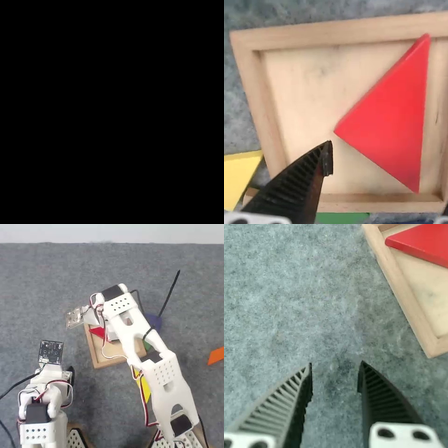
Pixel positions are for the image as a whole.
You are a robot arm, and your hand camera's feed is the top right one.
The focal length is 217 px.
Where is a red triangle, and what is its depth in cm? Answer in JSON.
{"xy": [393, 115], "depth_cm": 13.1}
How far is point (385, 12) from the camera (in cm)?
10.9
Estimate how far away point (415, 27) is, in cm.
10.8
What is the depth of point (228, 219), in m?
0.072
